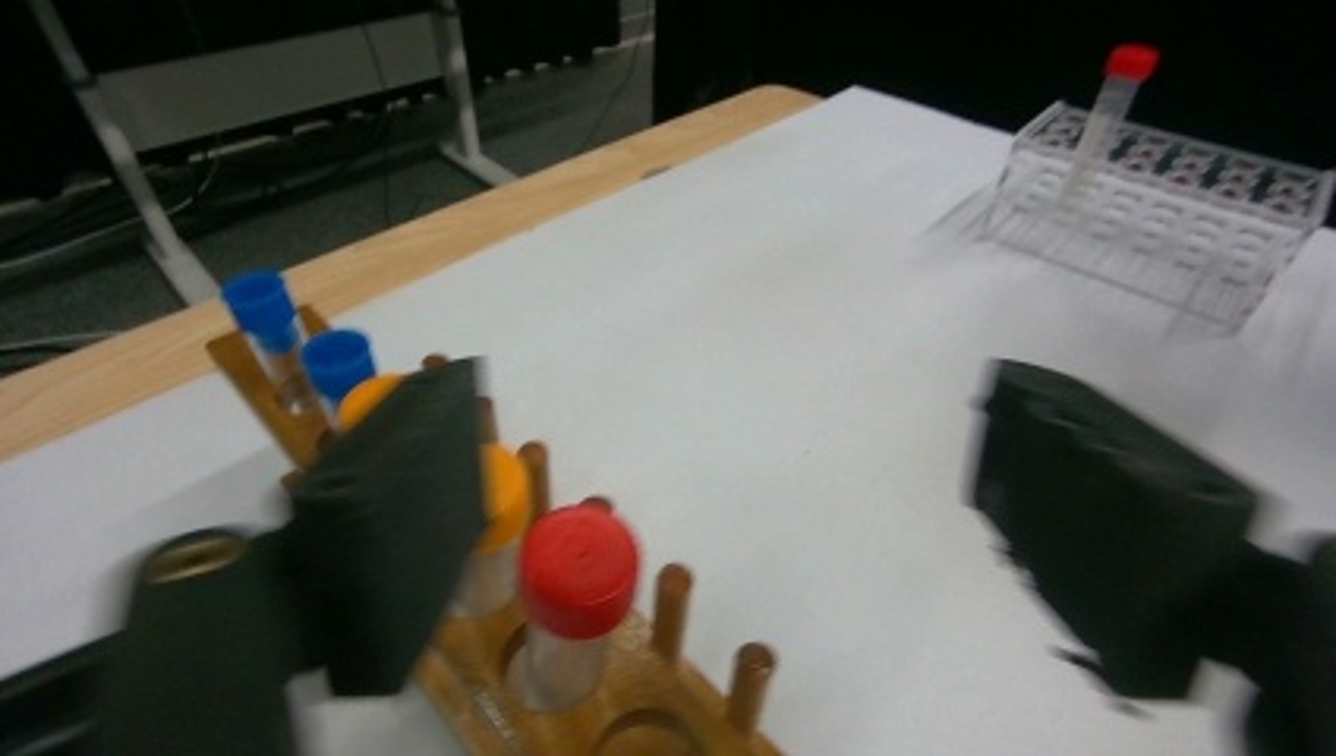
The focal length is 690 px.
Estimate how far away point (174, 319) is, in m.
0.40
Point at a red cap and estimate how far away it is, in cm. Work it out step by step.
Pixel: (578, 555)
Edges: (579, 505), (579, 637)
Size in the image = 637 - 505 = 132 px
True size ~ 2.2 cm
Distance from the camera = focal length * true size / size in the image = 690 * 2.2 / 132 = 11.5 cm
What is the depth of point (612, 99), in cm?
229.2
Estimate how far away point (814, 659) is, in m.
0.24
